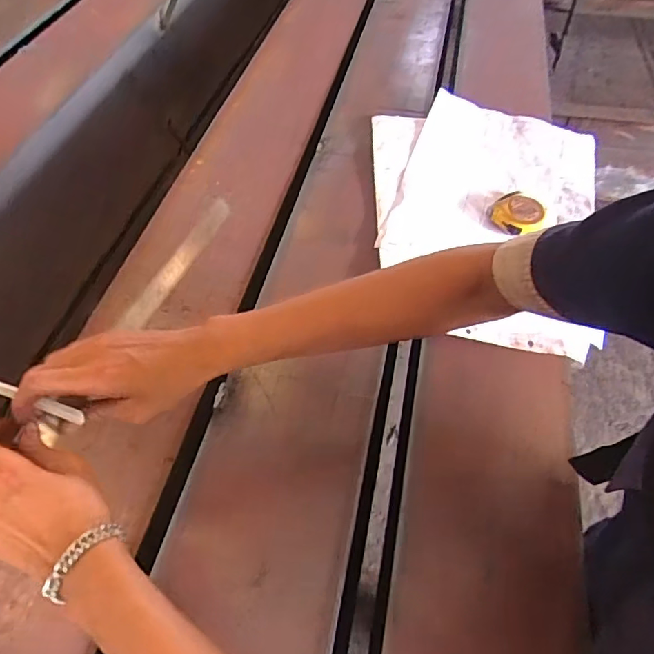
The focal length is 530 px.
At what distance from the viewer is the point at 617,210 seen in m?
0.34

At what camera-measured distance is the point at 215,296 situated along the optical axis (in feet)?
2.38

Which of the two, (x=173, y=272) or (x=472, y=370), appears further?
(x=472, y=370)

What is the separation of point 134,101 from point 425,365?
1412mm

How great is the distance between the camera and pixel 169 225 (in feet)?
2.67

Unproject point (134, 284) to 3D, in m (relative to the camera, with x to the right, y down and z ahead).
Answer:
(-0.269, -0.059, 0.735)

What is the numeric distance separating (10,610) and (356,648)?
964 mm

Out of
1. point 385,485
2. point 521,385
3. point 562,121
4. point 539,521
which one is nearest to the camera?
point 539,521

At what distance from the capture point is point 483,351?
0.64 metres

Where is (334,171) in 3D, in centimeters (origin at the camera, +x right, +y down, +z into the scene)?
(1.2, -25.9, 87.6)

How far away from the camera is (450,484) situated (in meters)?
0.57

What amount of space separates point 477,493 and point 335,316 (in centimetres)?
26.6

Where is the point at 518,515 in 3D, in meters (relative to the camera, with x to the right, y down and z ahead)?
(0.199, 0.196, 0.547)

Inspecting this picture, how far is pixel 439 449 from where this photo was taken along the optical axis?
0.59 meters

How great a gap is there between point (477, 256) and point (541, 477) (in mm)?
278

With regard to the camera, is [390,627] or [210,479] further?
[210,479]

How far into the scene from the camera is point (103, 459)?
607 mm

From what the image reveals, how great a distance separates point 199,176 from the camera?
88.8 centimetres

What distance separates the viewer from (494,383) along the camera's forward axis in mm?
624

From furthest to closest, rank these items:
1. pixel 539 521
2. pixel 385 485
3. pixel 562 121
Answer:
pixel 562 121 > pixel 385 485 > pixel 539 521

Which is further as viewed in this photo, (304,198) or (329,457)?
(304,198)

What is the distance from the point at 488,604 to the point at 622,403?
1.24 metres

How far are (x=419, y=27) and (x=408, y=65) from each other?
0.15 m
